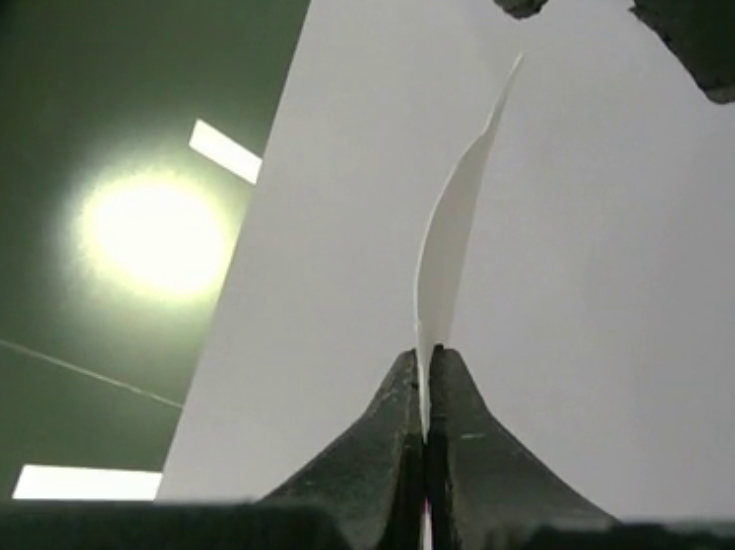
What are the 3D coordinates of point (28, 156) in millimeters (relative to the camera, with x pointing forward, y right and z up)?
(1862, -782, 275)

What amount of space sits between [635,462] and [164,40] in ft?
4.804

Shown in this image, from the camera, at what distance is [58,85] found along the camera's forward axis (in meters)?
1.876

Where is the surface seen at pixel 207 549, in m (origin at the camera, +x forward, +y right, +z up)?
(0.033, -0.007, -0.012)

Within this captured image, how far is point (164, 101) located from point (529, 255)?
117.8 cm

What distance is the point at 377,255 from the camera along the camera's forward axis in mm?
870

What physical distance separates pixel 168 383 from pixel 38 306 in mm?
401

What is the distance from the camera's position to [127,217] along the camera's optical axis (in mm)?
1700

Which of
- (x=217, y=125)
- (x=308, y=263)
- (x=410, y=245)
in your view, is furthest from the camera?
(x=217, y=125)

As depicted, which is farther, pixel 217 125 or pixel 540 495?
pixel 217 125

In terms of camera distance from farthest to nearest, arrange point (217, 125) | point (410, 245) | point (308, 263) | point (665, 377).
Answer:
point (217, 125) → point (308, 263) → point (410, 245) → point (665, 377)

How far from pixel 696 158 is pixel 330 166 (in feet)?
1.376

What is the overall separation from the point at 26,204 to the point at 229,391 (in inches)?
44.61

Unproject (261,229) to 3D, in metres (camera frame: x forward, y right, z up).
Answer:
(0.959, -0.128, 0.056)

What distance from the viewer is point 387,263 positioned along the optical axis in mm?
862

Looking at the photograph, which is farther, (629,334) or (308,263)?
(308,263)

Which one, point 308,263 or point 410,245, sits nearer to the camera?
point 410,245

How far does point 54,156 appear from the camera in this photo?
1829 mm

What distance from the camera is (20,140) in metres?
1.884

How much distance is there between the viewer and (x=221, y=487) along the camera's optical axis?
899 millimetres

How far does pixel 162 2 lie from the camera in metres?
1.795

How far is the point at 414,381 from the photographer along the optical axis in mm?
126

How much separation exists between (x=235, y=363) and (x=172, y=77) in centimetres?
100.2
